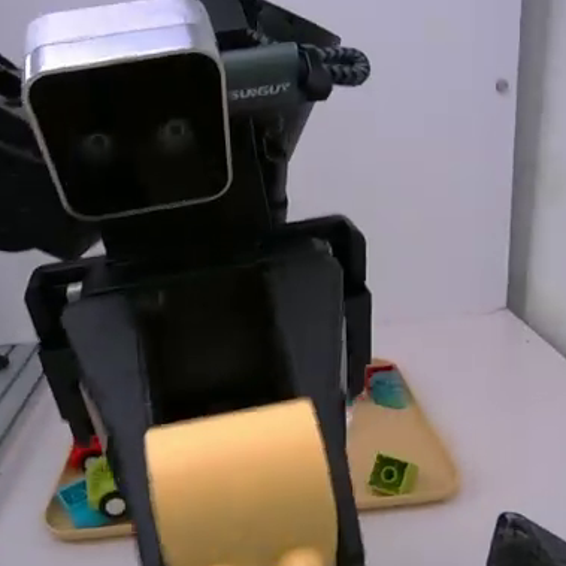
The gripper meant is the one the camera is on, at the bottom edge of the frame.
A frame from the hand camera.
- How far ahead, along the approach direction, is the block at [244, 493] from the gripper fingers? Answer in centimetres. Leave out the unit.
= 1.2
